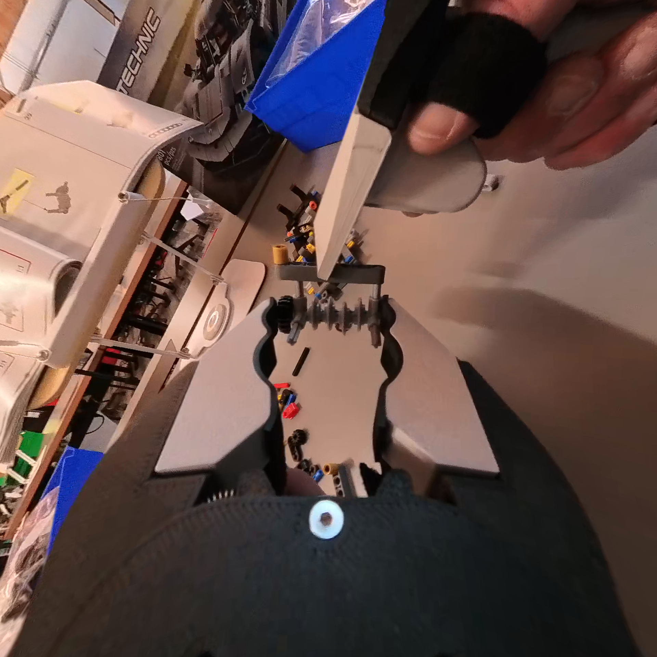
**Question:** What's the camera depth reading for the dark grey beam located at (365, 271)? Answer in a sentence.
**Answer:** It's 13.5 centimeters away.

**Question:** Between the spot at (403, 540) and the black gear located at (284, 314), which is nearer the lens? Answer in a sentence.
**Answer:** The nearer one is the spot at (403, 540).

**Question:** Depth to the spot at (564, 201), please. Tell me briefly.
**Answer:** 16.3 centimeters from the camera.

**Question:** What depth would a depth sensor at the camera report for the small grey shaft assembly located at (337, 314)? Answer in a sentence.
**Answer:** It's about 14.3 centimeters away.

**Question:** Compute the depth of the spot at (215, 492) in camera coordinates. Answer in a sentence.
**Answer:** The camera is 6.3 centimeters from the spot at (215, 492).

**Question:** How much deeper does the spot at (154, 291) sit in the image than the spot at (48, 477)? Tell me briefly.
**Answer:** About 265.4 centimeters.

